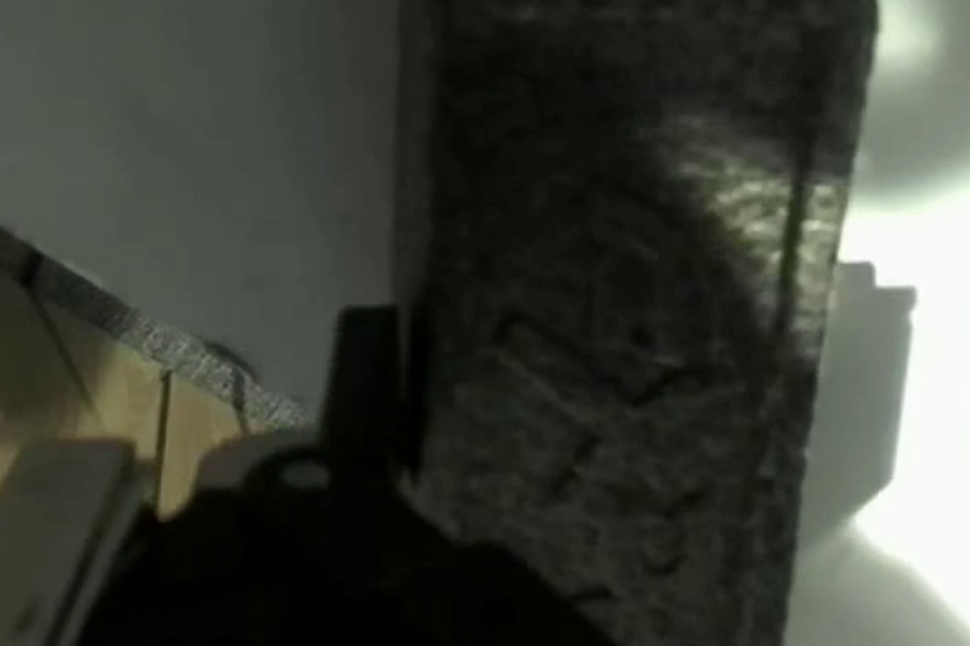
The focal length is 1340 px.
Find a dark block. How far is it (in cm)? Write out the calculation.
Pixel: (632, 193)
Edge pixels: (398, 242), (828, 308)
Apparent span = sqrt((828 - 398)**2 + (308 - 242)**2) = 435 px
Physical span ~ 5.1 cm
Distance = focal length * physical span / apparent span = 1340 * 5.1 / 435 = 15.7 cm
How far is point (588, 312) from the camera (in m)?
0.15
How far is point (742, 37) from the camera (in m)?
0.15
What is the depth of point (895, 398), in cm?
19.4
